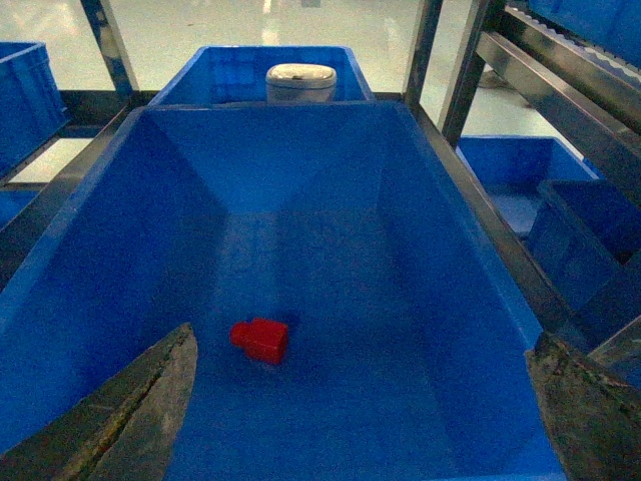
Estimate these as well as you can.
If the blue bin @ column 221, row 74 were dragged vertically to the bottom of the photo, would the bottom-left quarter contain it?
yes

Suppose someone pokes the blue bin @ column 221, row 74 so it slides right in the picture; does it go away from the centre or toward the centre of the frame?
toward the centre

